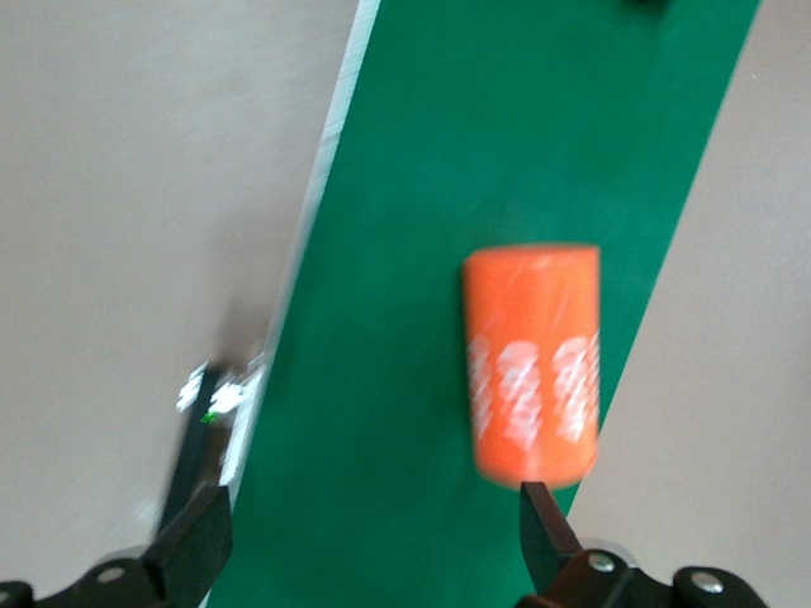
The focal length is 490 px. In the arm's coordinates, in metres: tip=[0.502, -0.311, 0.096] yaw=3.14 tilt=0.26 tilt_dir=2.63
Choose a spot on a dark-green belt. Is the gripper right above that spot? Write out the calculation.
Dark-green belt: pixel (507, 152)
Where the gripper would land: (365, 450)
Gap right in the image ≈ 0.060 m
Gap up in the image ≈ 0.113 m
Image right, in the arm's axes = (cos(yaw), sin(yaw)) = (cos(3.14), sin(3.14)) = (-1.000, 0.002)
Image up, in the arm's axes = (-sin(yaw), cos(yaw)) = (-0.002, -1.000)
Move = gap right · image right + gap up · image up = 0.060 · (-1.000, 0.002) + 0.113 · (-0.002, -1.000) = (-0.060, -0.113) m
Goal = tip + move = (0.502, -0.311) + (-0.060, -0.113) = (0.442, -0.424) m
Distance to move = √((-0.060)² + (-0.113)²) = 0.128 m
Lined up (within 0.02 m)? 0.128 ≥ 0.02, so no
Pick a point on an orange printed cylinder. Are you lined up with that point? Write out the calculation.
Orange printed cylinder: pixel (532, 367)
Where the gripper would land: (365, 450)
Gap right in the image ≈ 0.058 m
Gap up in the image ≈ 0.037 m
Image right, in the arm's axes = (cos(yaw), sin(yaw)) = (cos(3.14), sin(3.14)) = (-1.000, 0.002)
Image up, in the arm's axes = (-sin(yaw), cos(yaw)) = (-0.002, -1.000)
Move = gap right · image right + gap up · image up = 0.058 · (-1.000, 0.002) + 0.037 · (-0.002, -1.000) = (-0.058, -0.037) m
Goal = tip + move = (0.502, -0.311) + (-0.058, -0.037) = (0.444, -0.348) m
Distance to move = √((-0.058)² + (-0.037)²) = 0.069 m
Lined up (within 0.02 m)? 0.069 ≥ 0.02, so no
